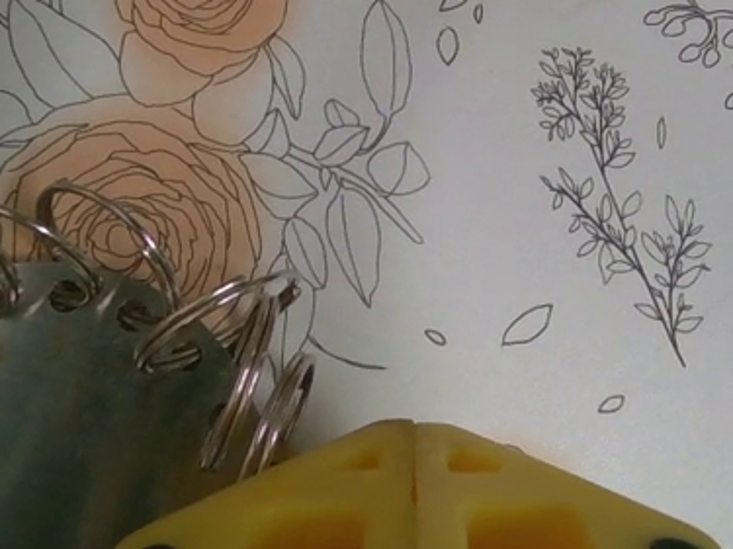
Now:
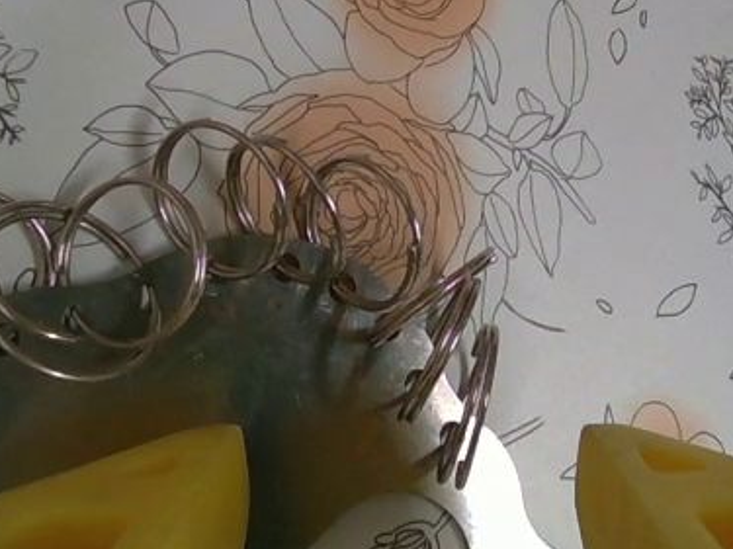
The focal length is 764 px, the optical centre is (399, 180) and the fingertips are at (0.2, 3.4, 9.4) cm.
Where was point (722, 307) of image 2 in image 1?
[585, 329]
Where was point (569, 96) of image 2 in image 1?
[389, 104]
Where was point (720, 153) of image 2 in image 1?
[577, 154]
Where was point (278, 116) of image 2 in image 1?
[40, 150]
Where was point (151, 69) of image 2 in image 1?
out of view
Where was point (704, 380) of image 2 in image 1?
[566, 415]
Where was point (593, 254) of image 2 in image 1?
[420, 279]
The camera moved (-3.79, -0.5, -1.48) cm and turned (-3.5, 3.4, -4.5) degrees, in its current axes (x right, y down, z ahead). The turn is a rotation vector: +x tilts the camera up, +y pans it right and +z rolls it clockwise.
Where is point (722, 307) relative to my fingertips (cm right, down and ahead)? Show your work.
In image 1: (585, 329)
Lens distortion: small
Corrected for the turn = (585, 329) rotated by (3.5, -3.4, 4.5) degrees = (526, 292)
Shift in x = 526 − 722 = -196 px
Pixels from centre = 526 − 399 = 127 px
Depth = (focal length × move right − pixels from centre × move ahead) / shift = (764 × (-3.79) − 127 × (-1.48)) / (-196) = (-2895.56 − (-187.96)) / (-196) = -2707.6 / (-196) = 13.8 cm
Right of the camera = (x − centre x) × depth / focal length = (722 − 399) × 13.8 / 764 = 5.8 cm
Down from the camera = (y − centre y) × depth / focal length = (307 − 180) × 13.8 / 764 = 2.3 cm
From the fingertips = (right, down, depth) − fingertips = (5.8, 2.3, 13.8) − (0.2, 3.4, 9.4) = (5.6, -1.1, 4.4) cm
Would closing now pinch that exact spot? no
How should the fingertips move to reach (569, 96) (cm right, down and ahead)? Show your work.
In image 1: (389, 104)
Lens distortion: small
Corrected for the turn = (389, 104) rotated by (3.5, -3.4, 4.5) degrees = (351, 54)
Shift in x = 351 − 569 = -218 px
Pixels from centre = 351 − 399 = -48 px
Depth = (focal length × move right − pixels from centre × move ahead) / shift = (764 × (-3.79) − (-48) × (-1.48)) / (-218) = (-2895.56 − 71.04) / (-218) = -2966.6 / (-218) = 13.6 cm
Right of the camera = (x − centre x) × depth / focal length = (569 − 399) × 13.6 / 764 = 3.0 cm
Down from the camera = (y − centre y) × depth / focal length = (96 − 180) × 13.6 / 764 = -1.5 cm
From the fingertips = (right, down, depth) − fingertips = (3.0, -1.5, 13.6) − (0.2, 3.4, 9.4) = (2.8, -4.9, 4.2) cm
Would closing now pinch that exact spot? no
